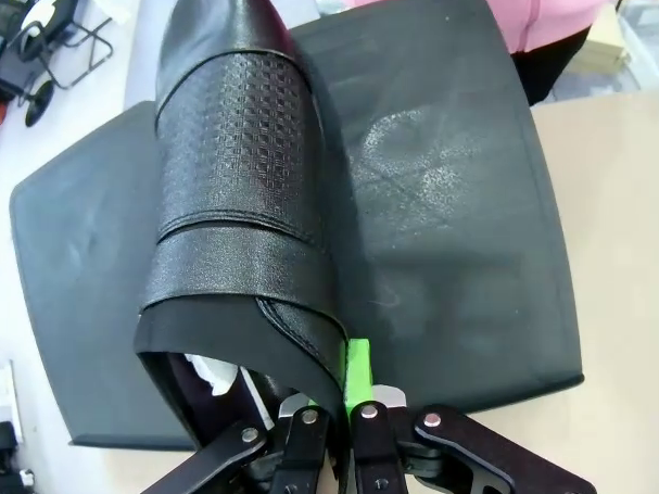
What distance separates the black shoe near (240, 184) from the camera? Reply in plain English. 12.6 cm or so.
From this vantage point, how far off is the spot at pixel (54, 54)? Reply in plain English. It's 217.2 cm away.
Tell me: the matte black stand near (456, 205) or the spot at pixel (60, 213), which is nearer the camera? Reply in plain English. The matte black stand near (456, 205), I think.
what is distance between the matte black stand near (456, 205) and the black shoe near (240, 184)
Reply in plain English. Best guess: 12.9 cm.
